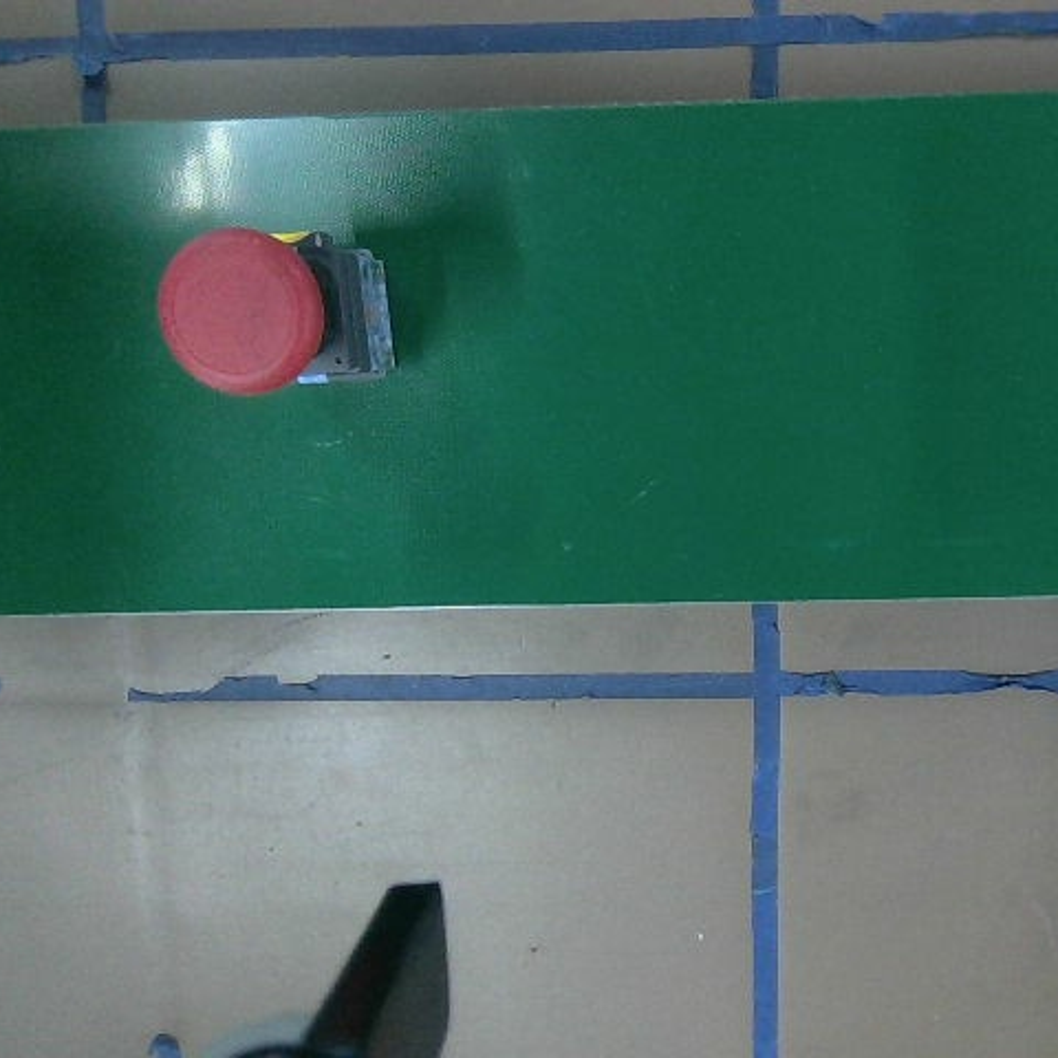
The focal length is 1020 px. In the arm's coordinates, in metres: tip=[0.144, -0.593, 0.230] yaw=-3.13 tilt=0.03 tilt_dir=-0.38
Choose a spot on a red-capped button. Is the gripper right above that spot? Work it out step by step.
Red-capped button: pixel (241, 298)
Going straight down, the gripper lands at: (727, 632)
Gap right in the image: about -0.118 m
Gap up in the image: about 0.109 m
Image right, in the arm's axes = (cos(yaw), sin(yaw)) = (cos(-3.13), sin(-3.13)) = (-1.000, -0.012)
Image up, in the arm's axes = (-sin(yaw), cos(yaw)) = (0.012, -1.000)
Move = gap right * image right + gap up * image up = -0.118 * (-1.000, -0.012) + 0.109 * (0.012, -1.000) = (0.119, -0.108) m
Target = tip + move = (0.144, -0.593) + (0.119, -0.108) = (0.263, -0.701) m
Distance to move = sqrt(0.119^2 + (-0.108)^2) = 0.161 m
Lined up (within 0.02 m)? 0.161 >= 0.02, so no
